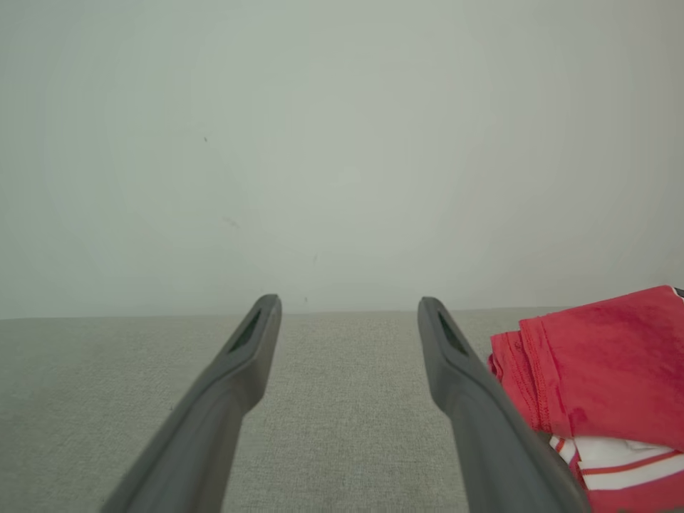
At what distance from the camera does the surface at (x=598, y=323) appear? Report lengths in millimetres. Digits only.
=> 278
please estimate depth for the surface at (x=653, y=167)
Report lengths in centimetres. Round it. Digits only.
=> 63
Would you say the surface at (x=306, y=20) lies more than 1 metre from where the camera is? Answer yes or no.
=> No
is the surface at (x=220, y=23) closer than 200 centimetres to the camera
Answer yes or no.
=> Yes
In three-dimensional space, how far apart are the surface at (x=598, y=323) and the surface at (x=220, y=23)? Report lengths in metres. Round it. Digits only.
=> 0.73
